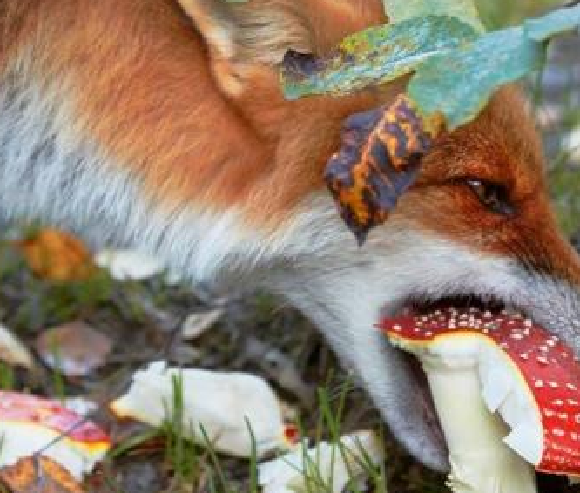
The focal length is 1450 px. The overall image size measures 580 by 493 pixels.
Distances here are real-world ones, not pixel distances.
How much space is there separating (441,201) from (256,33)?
0.52 m

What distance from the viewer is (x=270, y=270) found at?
3.26 meters

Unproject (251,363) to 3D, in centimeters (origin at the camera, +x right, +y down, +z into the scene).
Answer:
(-10, 30, 376)

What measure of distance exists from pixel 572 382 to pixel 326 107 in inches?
31.3

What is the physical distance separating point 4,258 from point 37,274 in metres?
0.18

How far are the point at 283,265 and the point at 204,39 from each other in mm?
533

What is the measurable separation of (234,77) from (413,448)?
869mm

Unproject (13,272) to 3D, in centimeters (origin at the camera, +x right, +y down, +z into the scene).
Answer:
(-82, 8, 430)

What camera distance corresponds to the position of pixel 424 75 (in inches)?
82.2

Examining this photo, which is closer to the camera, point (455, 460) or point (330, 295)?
point (455, 460)

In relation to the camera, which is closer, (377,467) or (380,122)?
(380,122)

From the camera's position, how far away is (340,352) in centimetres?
326

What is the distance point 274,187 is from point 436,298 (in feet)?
1.37

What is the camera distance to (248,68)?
120 inches

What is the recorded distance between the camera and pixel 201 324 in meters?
3.92

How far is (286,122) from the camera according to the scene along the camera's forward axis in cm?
305

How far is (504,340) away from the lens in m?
2.63

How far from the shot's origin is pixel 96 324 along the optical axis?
4.05 m

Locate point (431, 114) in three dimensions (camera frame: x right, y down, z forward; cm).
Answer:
(20, -19, 208)

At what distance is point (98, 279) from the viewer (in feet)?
13.5

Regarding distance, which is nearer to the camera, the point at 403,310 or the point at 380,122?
the point at 380,122
